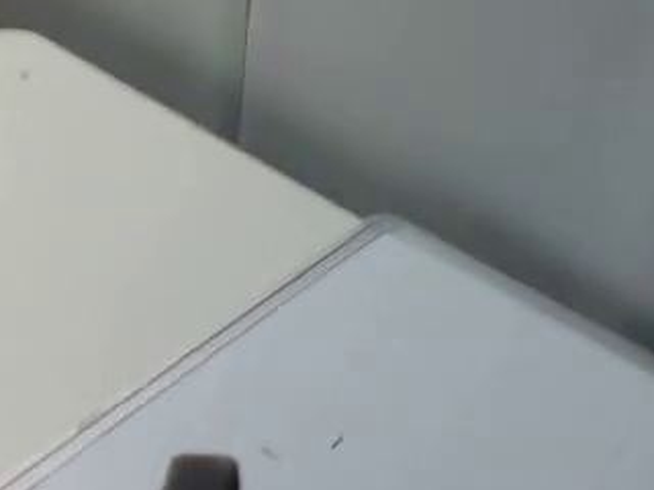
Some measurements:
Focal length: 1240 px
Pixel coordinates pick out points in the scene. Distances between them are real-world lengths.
the spot at pixel (471, 268) to the spot at pixel (244, 237) dist: 6.5 inches
depth reading for the spot at pixel (244, 237): 36.0 inches
range to the spot at pixel (448, 117): 35.9 inches
the spot at pixel (471, 268) depth (from camera): 35.7 inches
the spot at pixel (587, 33) range from camera: 31.8 inches
